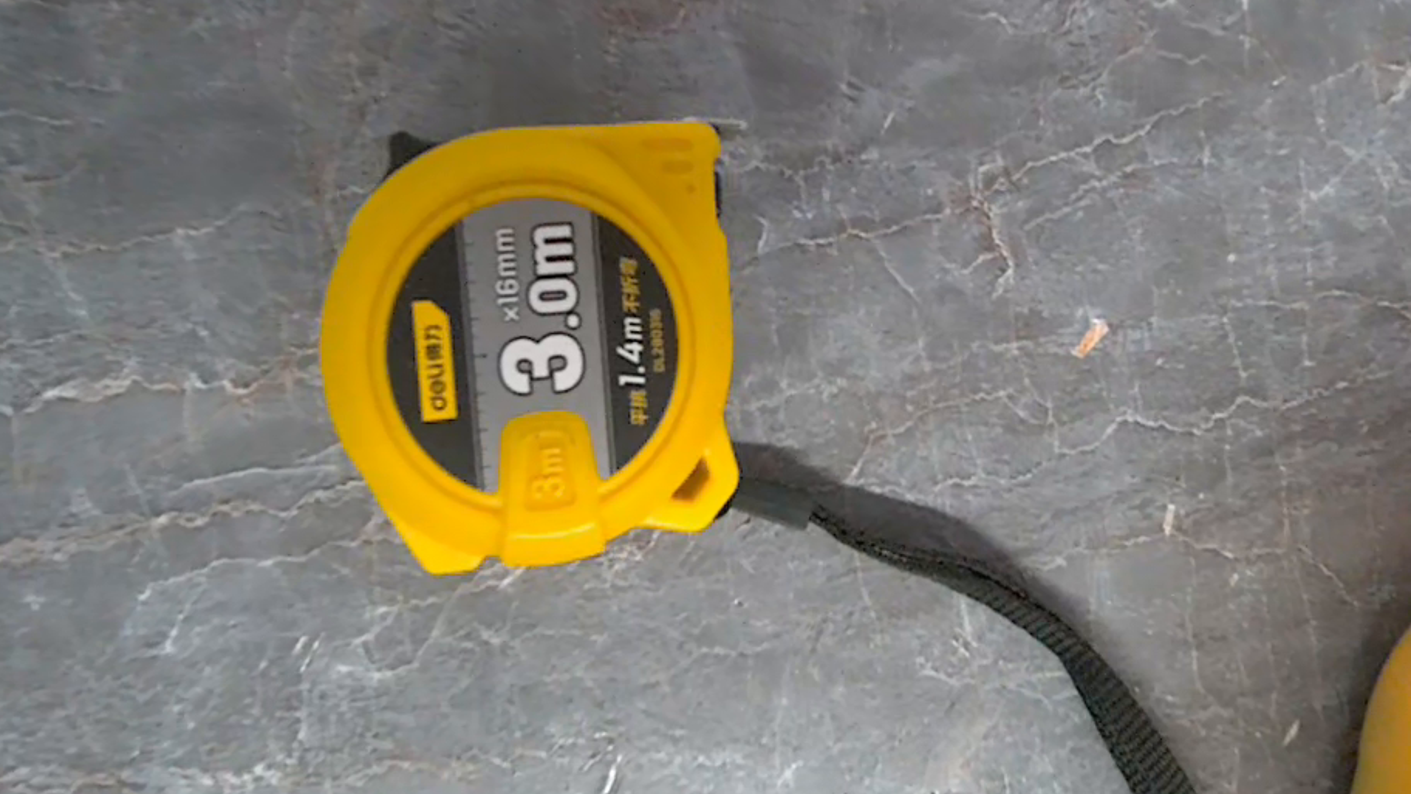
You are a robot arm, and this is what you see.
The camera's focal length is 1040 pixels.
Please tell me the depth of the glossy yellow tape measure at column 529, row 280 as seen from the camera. 15 cm
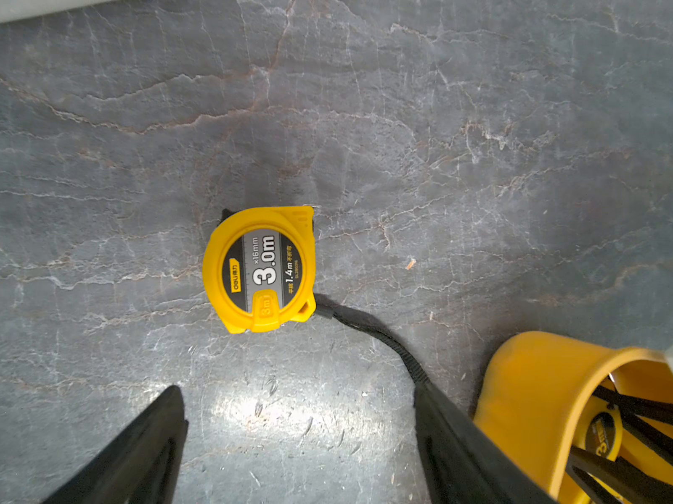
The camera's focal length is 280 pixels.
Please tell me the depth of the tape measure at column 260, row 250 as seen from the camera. 14 cm
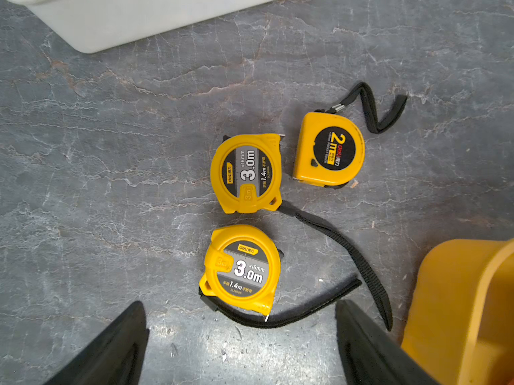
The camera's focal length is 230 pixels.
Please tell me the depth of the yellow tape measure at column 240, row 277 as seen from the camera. 17 cm
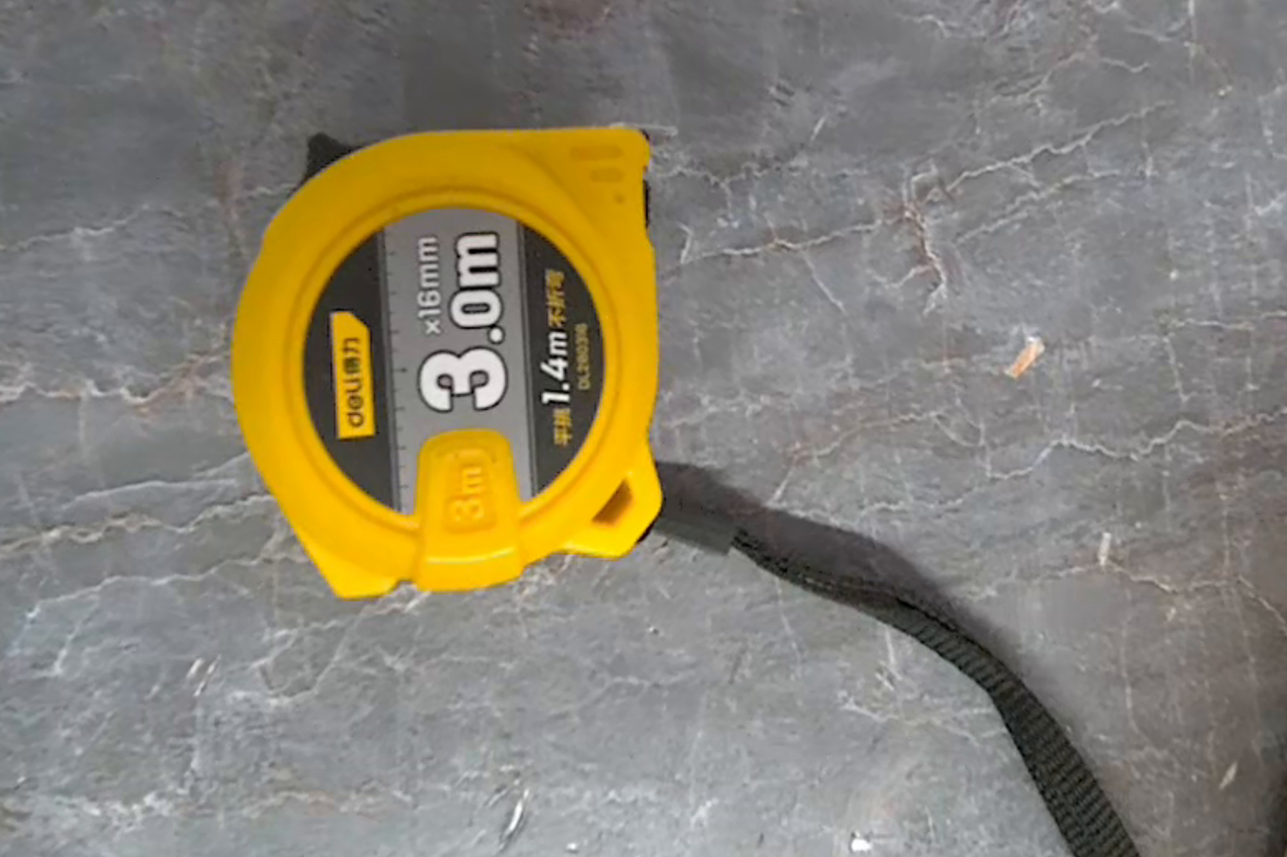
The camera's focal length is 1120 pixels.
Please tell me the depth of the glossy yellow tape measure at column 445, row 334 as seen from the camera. 15 cm
